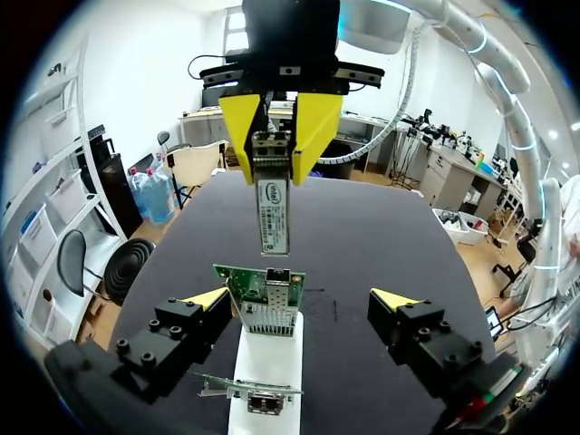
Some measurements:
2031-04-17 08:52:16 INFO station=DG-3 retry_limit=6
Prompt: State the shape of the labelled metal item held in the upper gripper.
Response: Long, narrow rectangular block

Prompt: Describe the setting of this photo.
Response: It is a bright, white-walled lab or workshop with a dark tabletop in the middle.

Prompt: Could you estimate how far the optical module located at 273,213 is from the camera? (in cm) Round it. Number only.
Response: 11

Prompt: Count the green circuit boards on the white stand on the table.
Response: There are two green circuit boards on the white stand.

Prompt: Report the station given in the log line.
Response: DG-3

